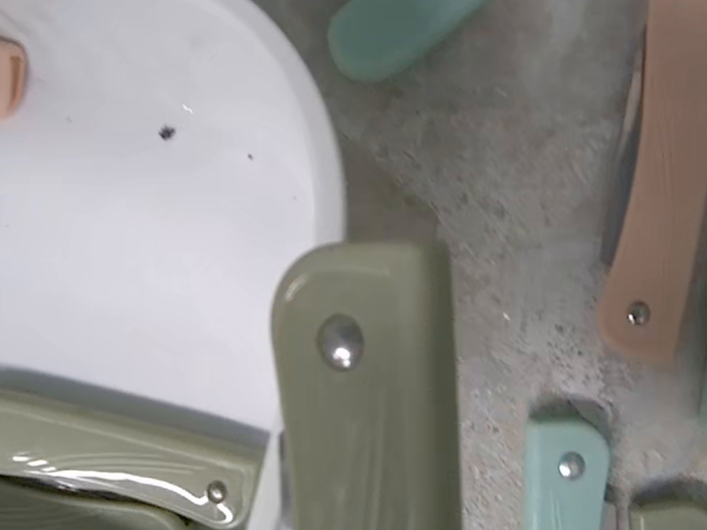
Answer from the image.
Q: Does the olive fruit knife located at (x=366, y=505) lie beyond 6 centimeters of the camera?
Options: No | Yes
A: Yes
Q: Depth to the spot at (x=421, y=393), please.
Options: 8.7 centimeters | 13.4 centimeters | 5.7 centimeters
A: 8.7 centimeters
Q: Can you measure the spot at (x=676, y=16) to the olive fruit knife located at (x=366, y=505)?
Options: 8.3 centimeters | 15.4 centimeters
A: 15.4 centimeters
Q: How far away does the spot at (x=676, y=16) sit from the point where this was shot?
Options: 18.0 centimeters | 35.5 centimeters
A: 18.0 centimeters
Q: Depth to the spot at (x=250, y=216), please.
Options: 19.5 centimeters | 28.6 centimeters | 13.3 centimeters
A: 19.5 centimeters
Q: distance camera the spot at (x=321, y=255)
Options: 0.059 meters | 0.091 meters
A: 0.091 meters
